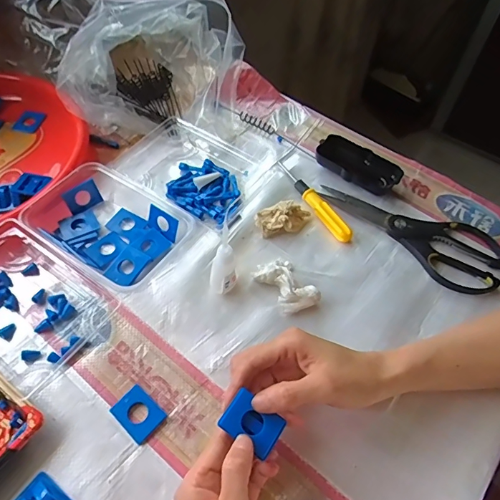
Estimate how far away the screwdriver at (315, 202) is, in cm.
51.0
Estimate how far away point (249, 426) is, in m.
0.311
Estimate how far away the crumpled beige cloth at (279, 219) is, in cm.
48.4
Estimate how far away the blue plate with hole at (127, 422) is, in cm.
36.4
